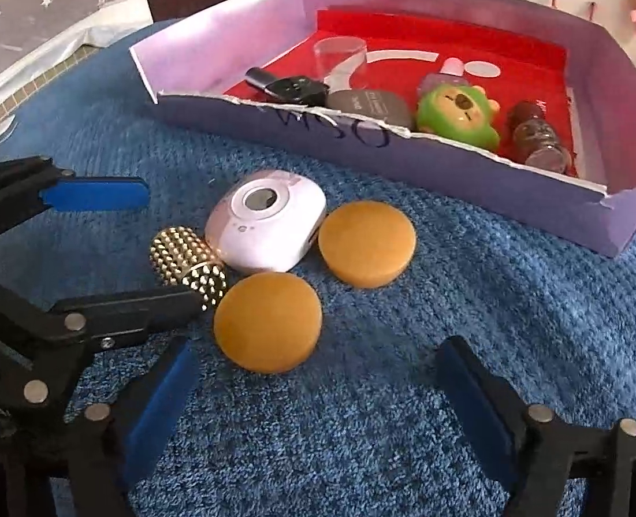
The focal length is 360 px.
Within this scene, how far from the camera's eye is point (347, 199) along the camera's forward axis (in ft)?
0.562

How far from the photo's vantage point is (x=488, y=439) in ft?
0.229

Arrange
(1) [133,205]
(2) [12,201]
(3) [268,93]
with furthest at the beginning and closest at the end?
(3) [268,93]
(1) [133,205]
(2) [12,201]

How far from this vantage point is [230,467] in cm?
10.2

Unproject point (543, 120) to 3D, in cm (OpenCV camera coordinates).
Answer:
(12.8, -7.7, 16.0)

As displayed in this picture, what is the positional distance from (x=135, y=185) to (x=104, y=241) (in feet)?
0.123

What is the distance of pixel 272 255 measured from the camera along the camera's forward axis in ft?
0.443

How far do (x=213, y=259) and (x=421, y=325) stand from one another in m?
0.085

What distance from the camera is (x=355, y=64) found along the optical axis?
22.8cm

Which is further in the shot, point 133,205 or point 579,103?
point 579,103

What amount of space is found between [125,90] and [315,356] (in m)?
0.355

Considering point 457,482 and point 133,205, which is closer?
point 457,482

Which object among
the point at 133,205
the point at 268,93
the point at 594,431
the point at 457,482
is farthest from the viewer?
the point at 268,93

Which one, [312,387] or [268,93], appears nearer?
[312,387]

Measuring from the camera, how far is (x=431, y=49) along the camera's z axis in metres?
0.277

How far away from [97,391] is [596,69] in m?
0.403

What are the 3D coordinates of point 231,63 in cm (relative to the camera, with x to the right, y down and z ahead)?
(-7.8, -17.5, 27.8)

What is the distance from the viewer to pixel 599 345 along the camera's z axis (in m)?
0.108

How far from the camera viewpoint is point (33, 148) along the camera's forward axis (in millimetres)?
274

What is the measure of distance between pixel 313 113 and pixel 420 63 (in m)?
0.177

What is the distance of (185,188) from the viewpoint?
192 mm

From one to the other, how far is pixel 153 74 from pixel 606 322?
12.35 inches

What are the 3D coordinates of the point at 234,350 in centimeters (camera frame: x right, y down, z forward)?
(-2.8, 3.1, 11.4)
